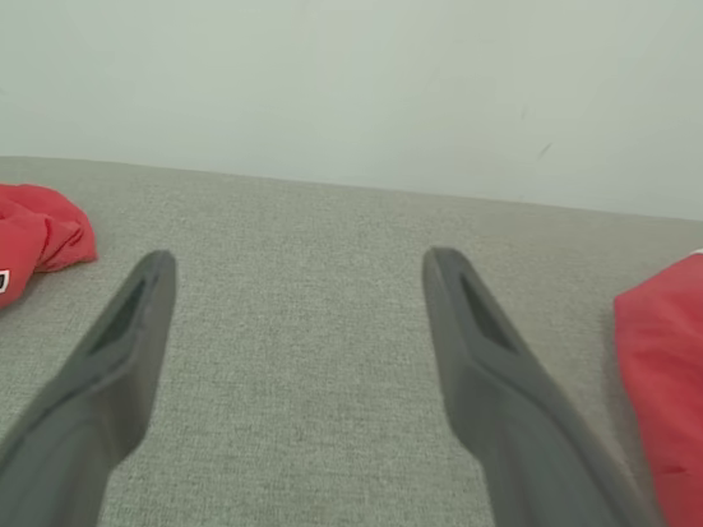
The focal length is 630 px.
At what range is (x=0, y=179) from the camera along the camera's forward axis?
0.439 m

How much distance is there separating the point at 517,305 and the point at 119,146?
0.455 m

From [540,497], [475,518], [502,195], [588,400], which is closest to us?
[540,497]

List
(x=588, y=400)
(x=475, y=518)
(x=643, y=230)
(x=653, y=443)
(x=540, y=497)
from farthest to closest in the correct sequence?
1. (x=643, y=230)
2. (x=588, y=400)
3. (x=653, y=443)
4. (x=475, y=518)
5. (x=540, y=497)

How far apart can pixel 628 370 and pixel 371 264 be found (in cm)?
14.6

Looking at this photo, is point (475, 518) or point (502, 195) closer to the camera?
point (475, 518)

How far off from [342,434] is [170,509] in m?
0.074

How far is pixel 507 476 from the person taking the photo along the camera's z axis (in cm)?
8.0

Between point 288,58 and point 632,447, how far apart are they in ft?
1.529

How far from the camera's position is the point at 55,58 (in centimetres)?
57.8

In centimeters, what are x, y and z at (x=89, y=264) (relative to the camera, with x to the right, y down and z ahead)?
(-14.5, 0.1, 33.1)

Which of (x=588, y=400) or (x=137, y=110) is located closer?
(x=588, y=400)

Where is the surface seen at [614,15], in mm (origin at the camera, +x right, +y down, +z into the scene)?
(251, -238, 609)

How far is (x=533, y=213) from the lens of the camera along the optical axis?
1.584 feet

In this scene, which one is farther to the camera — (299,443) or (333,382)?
(333,382)

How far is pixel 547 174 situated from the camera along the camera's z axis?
2.234 ft

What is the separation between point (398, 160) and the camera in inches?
25.90

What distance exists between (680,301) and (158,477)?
25.2cm

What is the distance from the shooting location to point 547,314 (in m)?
0.349

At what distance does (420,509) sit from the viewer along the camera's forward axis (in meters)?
0.233

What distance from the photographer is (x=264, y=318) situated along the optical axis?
309mm

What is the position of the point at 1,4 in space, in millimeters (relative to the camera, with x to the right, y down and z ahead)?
(-333, -248, 551)

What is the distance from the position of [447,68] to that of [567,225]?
229 mm
